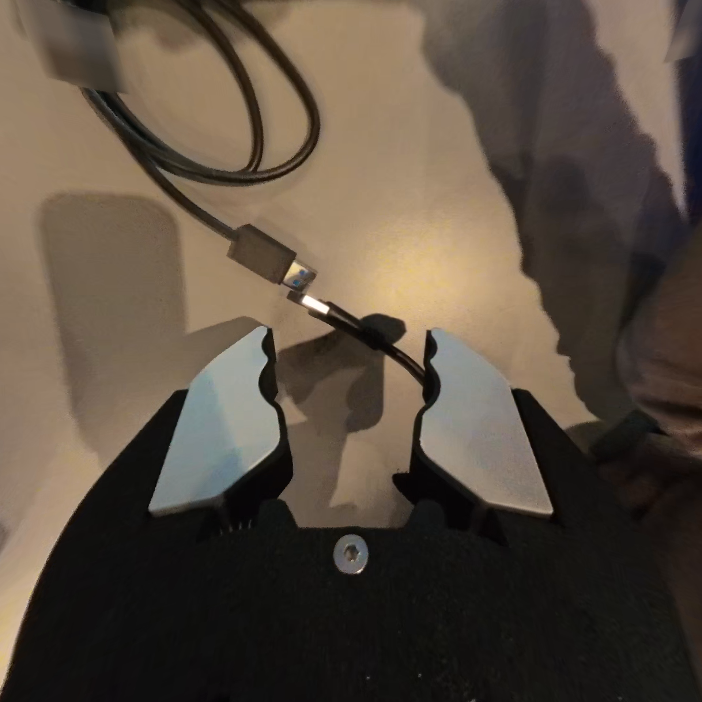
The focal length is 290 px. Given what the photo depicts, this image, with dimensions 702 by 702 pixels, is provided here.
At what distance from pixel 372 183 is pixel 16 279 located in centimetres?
15.8

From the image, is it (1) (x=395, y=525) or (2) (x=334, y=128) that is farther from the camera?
(1) (x=395, y=525)

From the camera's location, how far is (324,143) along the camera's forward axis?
13.1 cm

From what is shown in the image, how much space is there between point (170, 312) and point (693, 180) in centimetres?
29.3

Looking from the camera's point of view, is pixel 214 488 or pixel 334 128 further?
pixel 334 128

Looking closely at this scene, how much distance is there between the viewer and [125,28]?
109 mm

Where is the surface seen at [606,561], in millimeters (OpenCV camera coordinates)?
(44, 37, 51)

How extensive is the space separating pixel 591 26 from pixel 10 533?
378 mm

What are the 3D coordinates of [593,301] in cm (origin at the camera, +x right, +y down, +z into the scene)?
(14.7, -3.0, 17.8)

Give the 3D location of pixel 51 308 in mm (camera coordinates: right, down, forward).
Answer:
(-130, -18, 128)

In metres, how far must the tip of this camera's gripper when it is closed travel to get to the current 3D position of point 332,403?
0.046

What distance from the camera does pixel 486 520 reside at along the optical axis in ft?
0.198

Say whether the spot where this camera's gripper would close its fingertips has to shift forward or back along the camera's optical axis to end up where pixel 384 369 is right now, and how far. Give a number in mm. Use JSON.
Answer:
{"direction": "forward", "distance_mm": 22}

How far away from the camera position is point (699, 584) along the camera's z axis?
13.7 centimetres

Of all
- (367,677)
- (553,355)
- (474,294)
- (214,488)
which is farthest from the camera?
(553,355)

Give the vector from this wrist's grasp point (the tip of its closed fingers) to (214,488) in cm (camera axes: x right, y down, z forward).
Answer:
(-2.8, 3.9, -8.1)

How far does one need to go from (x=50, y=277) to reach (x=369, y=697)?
6.83 inches

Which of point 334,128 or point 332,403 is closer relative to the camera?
point 334,128

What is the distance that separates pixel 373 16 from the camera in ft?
0.401

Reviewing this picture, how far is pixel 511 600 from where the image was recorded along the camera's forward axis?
43mm

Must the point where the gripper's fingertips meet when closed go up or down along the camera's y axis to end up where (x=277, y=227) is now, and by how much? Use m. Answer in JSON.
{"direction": "up", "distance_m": 0.047}

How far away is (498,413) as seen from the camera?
0.081m

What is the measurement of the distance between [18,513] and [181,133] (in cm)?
19.9

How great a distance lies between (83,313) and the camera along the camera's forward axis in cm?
13.1

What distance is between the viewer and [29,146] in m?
0.113

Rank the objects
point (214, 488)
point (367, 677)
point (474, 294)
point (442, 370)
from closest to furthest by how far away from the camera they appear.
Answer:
point (367, 677) → point (214, 488) → point (442, 370) → point (474, 294)

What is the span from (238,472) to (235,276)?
0.329ft
